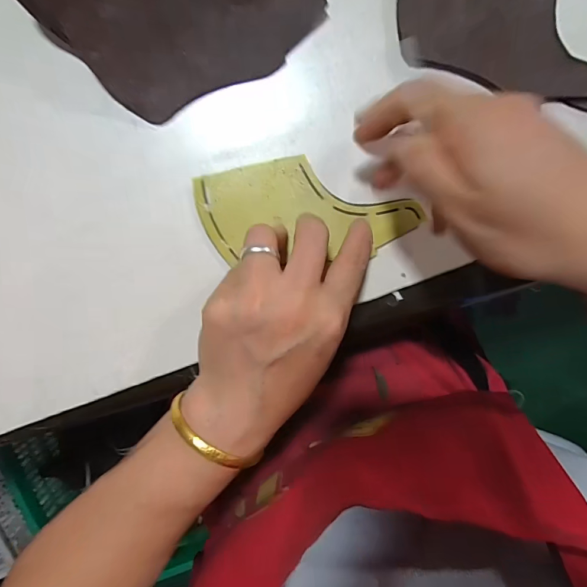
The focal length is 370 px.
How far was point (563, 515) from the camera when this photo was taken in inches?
6.03

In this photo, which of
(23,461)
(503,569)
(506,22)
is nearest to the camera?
(503,569)

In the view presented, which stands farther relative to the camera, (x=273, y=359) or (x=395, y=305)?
(x=395, y=305)

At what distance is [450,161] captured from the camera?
16.8cm

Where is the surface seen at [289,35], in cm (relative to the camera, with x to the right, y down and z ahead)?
(-0.3, -16.7, 24.2)

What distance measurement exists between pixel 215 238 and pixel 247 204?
32 millimetres

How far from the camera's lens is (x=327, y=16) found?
24.5cm

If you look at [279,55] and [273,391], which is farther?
[279,55]

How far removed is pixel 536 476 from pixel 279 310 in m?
0.142

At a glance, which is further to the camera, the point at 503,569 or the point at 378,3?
the point at 378,3

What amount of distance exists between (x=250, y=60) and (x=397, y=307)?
0.197 m

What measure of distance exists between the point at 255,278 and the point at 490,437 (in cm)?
14.4

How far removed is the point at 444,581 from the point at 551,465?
0.074m

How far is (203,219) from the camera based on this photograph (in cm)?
25.6

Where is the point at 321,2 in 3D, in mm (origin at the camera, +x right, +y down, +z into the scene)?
(18, -187, 239)

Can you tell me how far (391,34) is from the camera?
0.803 ft

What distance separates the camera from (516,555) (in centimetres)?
15.7

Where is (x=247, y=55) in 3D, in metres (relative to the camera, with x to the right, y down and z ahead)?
(-0.030, -0.156, 0.244)

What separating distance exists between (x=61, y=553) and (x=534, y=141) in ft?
1.091

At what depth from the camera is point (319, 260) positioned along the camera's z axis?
202 millimetres

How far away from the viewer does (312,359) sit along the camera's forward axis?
204 mm

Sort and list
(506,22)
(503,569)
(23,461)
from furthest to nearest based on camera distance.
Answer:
(23,461)
(506,22)
(503,569)

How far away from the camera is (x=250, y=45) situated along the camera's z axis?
9.51 inches
